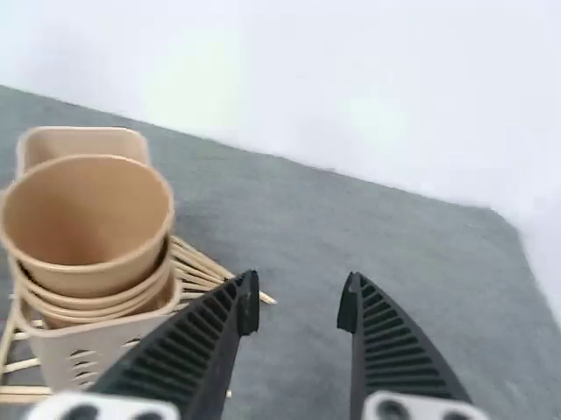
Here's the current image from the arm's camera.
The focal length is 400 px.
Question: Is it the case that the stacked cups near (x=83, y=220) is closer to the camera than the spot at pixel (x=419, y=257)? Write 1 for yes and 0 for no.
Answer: 1

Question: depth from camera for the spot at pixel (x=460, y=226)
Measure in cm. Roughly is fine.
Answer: Approximately 56 cm

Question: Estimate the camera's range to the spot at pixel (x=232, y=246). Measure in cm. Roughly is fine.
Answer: Approximately 44 cm

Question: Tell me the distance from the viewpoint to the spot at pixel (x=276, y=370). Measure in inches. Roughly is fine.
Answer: Approximately 14 in

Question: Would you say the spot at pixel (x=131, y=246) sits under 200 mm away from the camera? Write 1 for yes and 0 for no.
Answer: 0

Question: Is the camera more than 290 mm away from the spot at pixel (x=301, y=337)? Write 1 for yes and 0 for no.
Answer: 1

